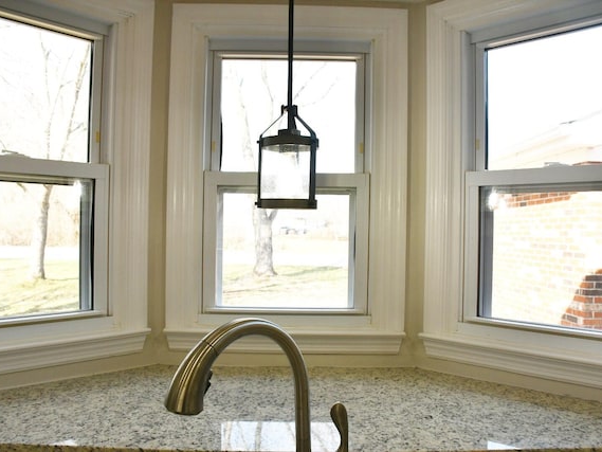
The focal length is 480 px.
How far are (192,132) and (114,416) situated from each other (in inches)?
39.1

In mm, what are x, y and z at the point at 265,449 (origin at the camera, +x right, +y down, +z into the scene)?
(-88, 542, 1165)

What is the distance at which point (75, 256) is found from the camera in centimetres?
170

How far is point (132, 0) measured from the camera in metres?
1.73

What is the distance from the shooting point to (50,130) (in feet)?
5.44

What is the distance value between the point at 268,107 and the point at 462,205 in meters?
0.81

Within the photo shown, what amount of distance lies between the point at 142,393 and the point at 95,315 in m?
0.37

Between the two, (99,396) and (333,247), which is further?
(333,247)

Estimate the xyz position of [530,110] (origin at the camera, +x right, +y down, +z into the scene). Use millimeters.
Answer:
(798, -401, 1679)

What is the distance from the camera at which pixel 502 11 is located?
1.67 m

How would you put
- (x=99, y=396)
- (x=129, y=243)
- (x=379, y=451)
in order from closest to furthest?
(x=379, y=451)
(x=99, y=396)
(x=129, y=243)

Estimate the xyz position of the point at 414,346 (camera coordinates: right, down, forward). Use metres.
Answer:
(0.42, 0.45, 1.80)

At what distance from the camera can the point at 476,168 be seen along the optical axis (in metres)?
1.76

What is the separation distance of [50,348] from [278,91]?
1.22 m

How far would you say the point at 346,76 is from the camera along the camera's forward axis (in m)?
1.86

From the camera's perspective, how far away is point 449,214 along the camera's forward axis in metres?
1.75

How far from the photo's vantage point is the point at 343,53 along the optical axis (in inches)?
72.4

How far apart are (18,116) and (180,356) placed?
1.00m

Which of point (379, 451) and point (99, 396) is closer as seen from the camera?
point (379, 451)

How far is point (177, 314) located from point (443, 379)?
0.98m

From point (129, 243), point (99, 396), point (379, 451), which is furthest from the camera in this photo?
point (129, 243)

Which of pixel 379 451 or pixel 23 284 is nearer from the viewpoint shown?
pixel 379 451

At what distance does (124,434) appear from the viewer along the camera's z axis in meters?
1.22
